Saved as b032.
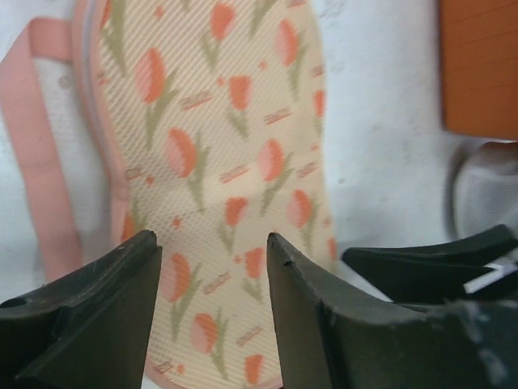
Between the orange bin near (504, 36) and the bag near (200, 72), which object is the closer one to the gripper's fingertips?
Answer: the bag
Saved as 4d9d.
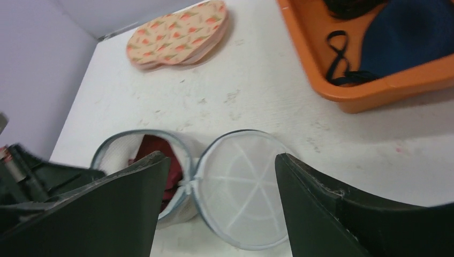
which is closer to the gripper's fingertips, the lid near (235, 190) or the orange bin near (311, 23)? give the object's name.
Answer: the lid
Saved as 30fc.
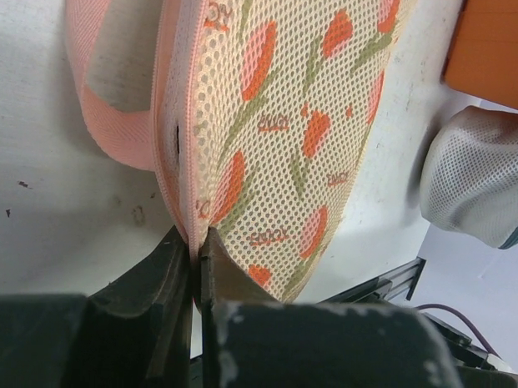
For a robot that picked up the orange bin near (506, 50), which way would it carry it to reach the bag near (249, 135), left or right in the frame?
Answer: left
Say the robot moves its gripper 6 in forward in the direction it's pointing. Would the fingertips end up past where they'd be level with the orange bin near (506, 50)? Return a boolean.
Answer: false
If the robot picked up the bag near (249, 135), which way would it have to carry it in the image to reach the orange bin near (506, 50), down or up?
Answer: up
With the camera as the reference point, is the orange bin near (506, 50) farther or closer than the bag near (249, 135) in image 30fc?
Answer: farther
